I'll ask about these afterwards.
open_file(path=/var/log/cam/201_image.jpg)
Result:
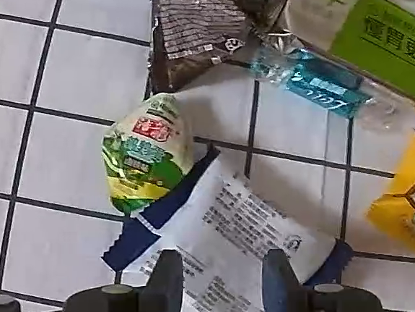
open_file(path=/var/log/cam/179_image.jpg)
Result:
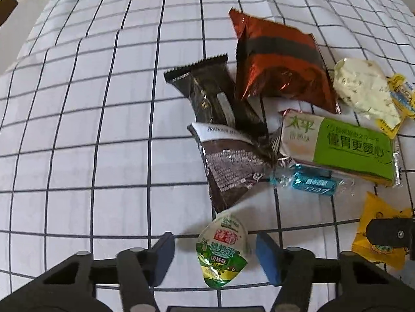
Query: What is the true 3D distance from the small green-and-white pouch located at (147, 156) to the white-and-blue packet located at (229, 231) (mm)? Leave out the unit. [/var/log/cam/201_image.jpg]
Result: 44
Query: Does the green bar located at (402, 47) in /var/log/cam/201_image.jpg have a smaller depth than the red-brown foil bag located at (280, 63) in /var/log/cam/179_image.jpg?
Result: no
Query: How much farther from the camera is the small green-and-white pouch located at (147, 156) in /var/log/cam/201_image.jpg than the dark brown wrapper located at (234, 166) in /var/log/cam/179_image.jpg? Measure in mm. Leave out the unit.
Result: 51
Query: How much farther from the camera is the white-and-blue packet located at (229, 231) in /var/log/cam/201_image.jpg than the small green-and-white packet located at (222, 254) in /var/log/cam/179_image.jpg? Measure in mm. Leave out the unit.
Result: 60
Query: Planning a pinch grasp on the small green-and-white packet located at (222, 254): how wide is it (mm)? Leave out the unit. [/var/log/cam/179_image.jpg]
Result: 38
